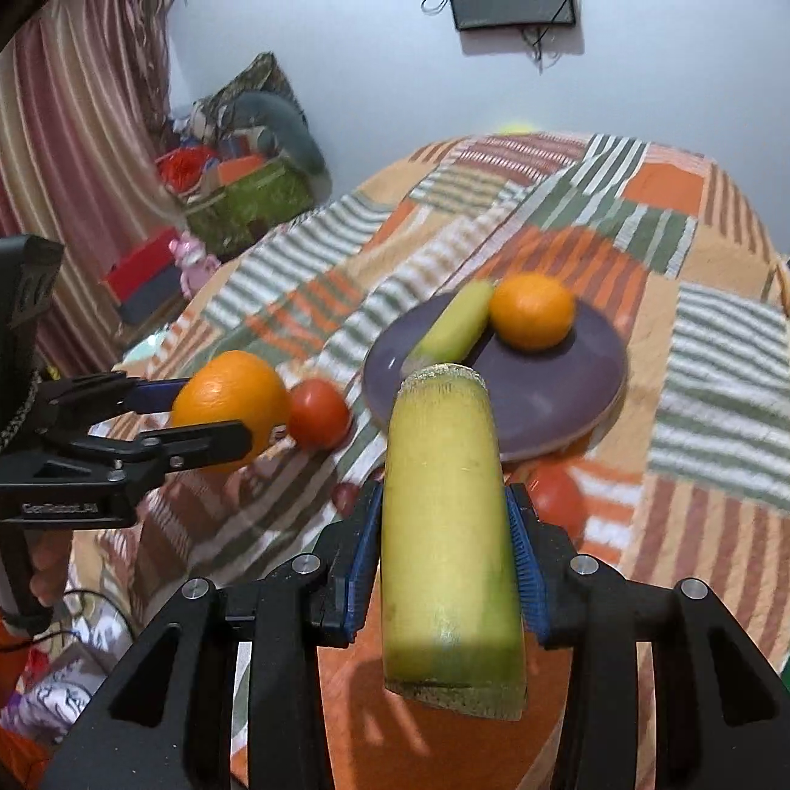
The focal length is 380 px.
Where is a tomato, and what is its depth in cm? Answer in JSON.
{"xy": [318, 409], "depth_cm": 22.8}
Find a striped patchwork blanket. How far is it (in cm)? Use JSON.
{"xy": [726, 470], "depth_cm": 18.6}
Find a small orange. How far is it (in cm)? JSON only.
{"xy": [530, 308], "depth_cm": 25.2}
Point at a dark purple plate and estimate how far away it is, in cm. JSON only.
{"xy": [550, 396], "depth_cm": 24.3}
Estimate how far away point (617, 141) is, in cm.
50.4
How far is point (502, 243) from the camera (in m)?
0.393
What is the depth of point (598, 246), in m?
0.363
